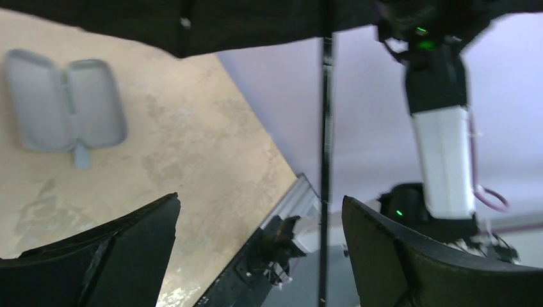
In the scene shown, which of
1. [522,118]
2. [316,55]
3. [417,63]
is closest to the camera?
[417,63]

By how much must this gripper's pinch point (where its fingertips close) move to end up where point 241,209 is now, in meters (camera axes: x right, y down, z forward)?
(-0.080, 0.111, 0.548)

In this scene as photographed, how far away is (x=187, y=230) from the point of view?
1.905ft

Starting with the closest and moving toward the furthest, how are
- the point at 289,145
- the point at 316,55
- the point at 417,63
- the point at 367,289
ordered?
1. the point at 367,289
2. the point at 417,63
3. the point at 316,55
4. the point at 289,145

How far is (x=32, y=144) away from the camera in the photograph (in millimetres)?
435

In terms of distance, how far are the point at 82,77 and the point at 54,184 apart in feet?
0.696

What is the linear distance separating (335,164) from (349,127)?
13.7 centimetres

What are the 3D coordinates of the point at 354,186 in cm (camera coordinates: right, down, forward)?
(23.7, 9.2, 82.9)

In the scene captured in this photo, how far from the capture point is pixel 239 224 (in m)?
0.677

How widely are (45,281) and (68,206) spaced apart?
49.3cm

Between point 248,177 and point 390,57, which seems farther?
point 248,177

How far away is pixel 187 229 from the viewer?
0.580 m

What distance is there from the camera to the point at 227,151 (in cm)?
73.0

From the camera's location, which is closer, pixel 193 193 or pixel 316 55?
pixel 193 193

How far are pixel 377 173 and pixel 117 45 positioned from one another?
724 mm

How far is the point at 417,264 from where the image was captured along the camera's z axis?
71mm

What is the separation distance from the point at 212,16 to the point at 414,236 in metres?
0.441

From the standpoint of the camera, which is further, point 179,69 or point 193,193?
point 179,69

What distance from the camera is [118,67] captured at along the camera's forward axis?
0.594 m

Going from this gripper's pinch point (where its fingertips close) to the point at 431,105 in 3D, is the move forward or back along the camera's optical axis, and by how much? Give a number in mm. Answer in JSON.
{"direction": "forward", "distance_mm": 145}

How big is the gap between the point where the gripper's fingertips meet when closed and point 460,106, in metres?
0.255

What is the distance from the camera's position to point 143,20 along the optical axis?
407mm

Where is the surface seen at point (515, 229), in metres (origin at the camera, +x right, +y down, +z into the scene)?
(0.548, 0.168, 0.623)

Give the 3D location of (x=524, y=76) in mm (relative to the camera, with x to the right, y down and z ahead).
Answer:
(468, -150, 512)

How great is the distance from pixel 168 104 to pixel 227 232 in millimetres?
333

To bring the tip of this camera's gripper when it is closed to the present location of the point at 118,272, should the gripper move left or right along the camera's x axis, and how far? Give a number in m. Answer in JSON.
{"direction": "left", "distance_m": 0.043}

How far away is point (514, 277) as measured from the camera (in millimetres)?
43
